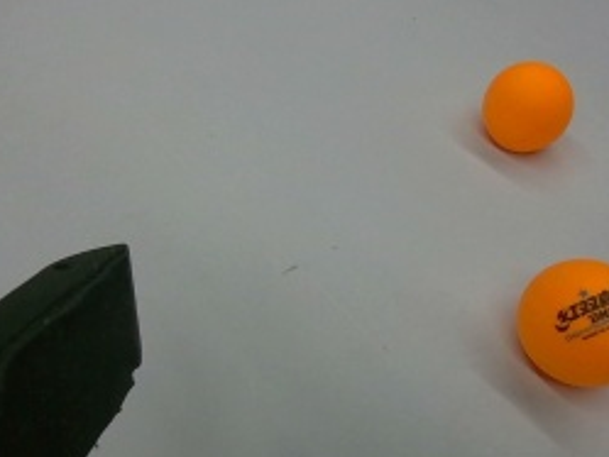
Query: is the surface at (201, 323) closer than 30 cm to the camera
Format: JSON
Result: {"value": true}
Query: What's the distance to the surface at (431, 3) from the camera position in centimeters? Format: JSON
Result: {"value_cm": 32.9}
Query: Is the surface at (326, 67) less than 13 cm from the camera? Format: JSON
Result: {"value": false}
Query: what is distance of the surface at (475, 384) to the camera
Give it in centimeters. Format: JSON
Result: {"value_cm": 16.6}
